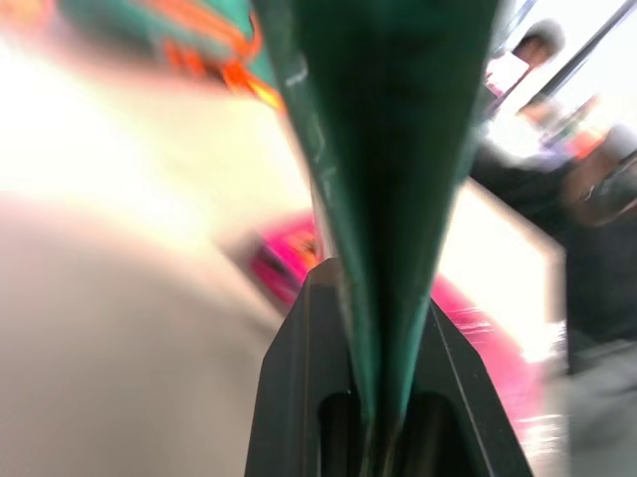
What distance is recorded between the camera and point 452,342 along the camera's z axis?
0.069 m

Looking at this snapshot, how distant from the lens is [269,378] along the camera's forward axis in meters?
0.062

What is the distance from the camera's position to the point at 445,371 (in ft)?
0.207

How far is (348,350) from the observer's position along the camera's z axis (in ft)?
0.205

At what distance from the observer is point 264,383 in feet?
0.203

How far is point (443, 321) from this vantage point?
0.241ft
